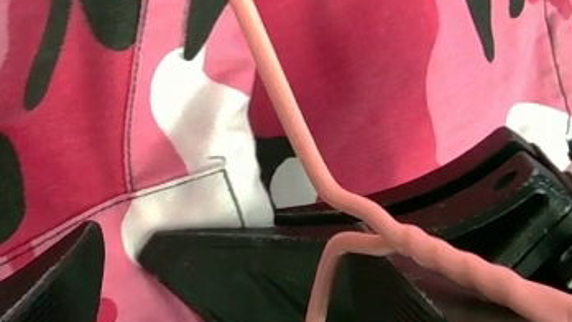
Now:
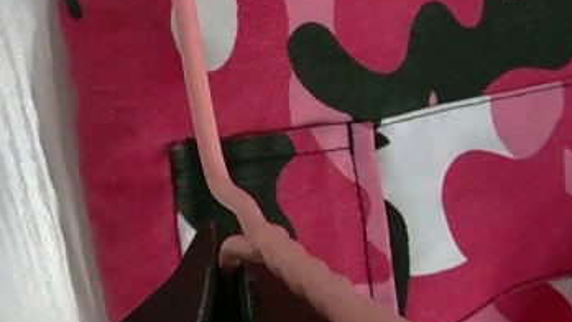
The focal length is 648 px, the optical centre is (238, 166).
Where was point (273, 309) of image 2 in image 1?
on the gripper
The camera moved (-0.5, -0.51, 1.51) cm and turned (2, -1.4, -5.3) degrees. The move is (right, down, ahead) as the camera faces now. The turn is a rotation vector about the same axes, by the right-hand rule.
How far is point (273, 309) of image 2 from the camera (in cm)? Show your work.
Same point in image 1: it moves with the camera, so can't triangulate
Depth: about 9.7 cm
